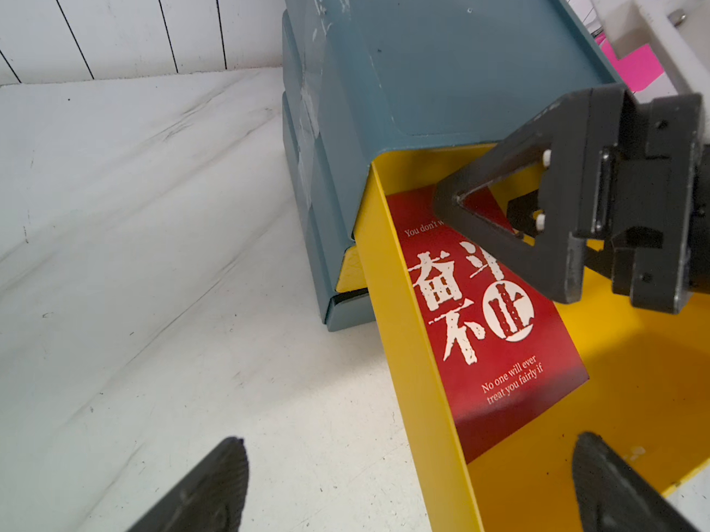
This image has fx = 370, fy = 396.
<question>Is the part of the yellow drawer at pixel (679, 392) lost if only the right half of the frame is kept? Answer in JSON.</question>
<answer>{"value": "no"}</answer>
<question>To move the yellow drawer at pixel (679, 392) toward the middle of the image, do I slide it right or left? Answer in JSON.</question>
<answer>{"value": "left"}</answer>
